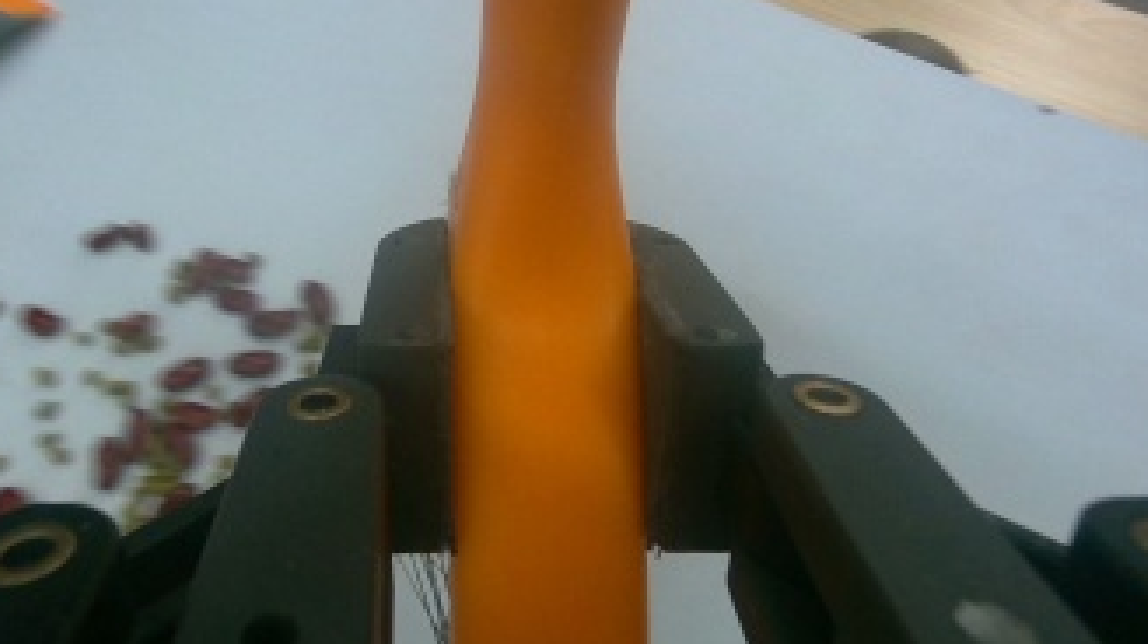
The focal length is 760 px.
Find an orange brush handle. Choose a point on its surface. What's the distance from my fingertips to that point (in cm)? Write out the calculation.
Where the fingertips would meet: at (531, 337), depth ≈ 11.2 cm
Orange brush handle: at (547, 400), depth ≈ 7.9 cm
Ahead = object depth - fingertip depth = 7.9 - 11.2 = -3.3 cm
Right of the fingertips ≈ -0.1 cm
Down from the fingertips ≈ 0.5 cm
Distance = sqrt(ahead^2 + right^2 + down^2) = sqrt((-3.3)^2 + (-0.1)^2 + 0.5^2) = 3.3 cm
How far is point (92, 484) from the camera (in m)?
0.217
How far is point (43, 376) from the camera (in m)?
0.235
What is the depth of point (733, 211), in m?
0.257
